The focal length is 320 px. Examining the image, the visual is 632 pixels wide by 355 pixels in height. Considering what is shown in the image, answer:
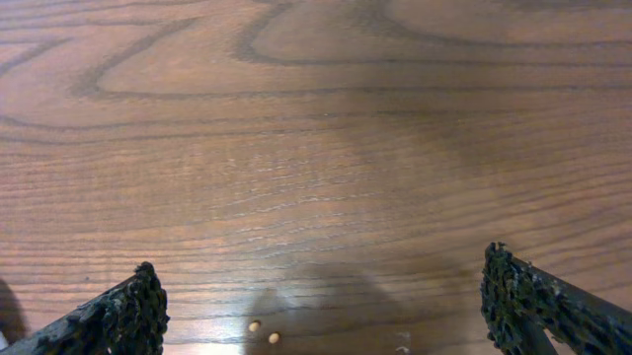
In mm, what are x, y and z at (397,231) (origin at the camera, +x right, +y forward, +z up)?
(55, 210, -36)

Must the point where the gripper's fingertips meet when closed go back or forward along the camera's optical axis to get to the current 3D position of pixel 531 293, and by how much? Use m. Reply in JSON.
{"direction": "back", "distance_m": 0.022}

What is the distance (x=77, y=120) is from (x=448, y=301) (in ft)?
1.010

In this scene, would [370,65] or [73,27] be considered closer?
[370,65]

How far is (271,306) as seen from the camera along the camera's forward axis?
219mm

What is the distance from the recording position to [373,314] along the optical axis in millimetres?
208

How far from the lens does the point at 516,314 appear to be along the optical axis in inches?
2.96

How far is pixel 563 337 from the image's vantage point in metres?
0.062

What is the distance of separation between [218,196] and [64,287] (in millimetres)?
145

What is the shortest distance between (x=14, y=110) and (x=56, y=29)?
0.256ft

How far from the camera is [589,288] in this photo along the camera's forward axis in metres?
0.189

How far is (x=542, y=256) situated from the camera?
0.194m

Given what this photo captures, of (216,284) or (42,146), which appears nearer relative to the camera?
(216,284)

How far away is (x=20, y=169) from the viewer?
26.2 cm

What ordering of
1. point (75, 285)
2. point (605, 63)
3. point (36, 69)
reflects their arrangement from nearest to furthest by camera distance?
1. point (605, 63)
2. point (75, 285)
3. point (36, 69)

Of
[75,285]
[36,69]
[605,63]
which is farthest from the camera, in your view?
[36,69]

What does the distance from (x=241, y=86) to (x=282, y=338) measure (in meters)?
0.181

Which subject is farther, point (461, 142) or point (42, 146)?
point (42, 146)

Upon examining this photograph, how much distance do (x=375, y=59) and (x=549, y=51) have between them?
110 millimetres

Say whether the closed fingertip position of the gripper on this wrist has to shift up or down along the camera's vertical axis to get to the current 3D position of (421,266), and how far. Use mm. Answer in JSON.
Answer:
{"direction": "down", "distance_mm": 24}

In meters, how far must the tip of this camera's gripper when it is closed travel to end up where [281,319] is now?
0.139

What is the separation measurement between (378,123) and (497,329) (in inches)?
6.03

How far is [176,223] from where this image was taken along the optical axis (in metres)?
0.236

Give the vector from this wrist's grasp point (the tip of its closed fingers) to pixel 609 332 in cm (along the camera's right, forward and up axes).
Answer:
(5.3, -3.8, 0.7)

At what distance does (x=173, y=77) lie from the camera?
246mm

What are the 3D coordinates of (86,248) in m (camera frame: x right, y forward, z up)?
(-0.176, 0.247, -0.056)

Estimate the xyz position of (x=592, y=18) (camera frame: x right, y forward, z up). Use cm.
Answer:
(17.6, 20.1, 10.0)
